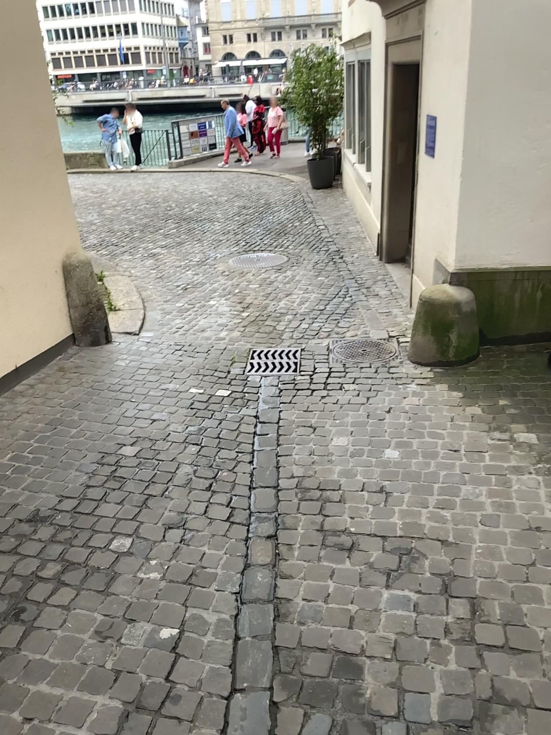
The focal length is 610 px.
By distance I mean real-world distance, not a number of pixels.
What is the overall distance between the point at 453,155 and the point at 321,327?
1643mm

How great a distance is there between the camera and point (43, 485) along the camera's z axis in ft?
9.39

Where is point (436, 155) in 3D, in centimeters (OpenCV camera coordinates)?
(119, -150, 448)

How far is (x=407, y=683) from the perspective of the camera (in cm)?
179

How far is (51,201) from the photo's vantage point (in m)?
4.18

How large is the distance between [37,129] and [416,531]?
336 centimetres

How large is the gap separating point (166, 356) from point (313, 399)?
1.28 m

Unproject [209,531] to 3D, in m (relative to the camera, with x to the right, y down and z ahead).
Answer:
(-0.27, 0.72, 2.55)

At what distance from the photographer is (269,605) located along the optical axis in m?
2.15

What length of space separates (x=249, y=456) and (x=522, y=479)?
4.24 feet

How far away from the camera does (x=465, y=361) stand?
4.02 metres

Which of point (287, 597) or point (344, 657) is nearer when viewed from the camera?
point (344, 657)

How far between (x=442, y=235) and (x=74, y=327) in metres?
2.80

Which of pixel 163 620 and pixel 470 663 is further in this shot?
pixel 163 620

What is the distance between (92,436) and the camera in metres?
3.32

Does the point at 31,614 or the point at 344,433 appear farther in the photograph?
the point at 344,433

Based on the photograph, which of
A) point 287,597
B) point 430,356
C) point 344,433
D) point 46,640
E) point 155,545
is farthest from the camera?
point 430,356

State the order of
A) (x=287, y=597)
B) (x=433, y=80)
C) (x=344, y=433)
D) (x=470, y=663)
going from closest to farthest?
(x=470, y=663)
(x=287, y=597)
(x=344, y=433)
(x=433, y=80)

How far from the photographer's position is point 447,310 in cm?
400

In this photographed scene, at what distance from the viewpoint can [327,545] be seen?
242 centimetres

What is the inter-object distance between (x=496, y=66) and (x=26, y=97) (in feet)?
9.38

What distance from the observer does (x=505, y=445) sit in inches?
119

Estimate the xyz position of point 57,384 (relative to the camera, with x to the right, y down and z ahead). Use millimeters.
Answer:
(-1409, 164, 3969)
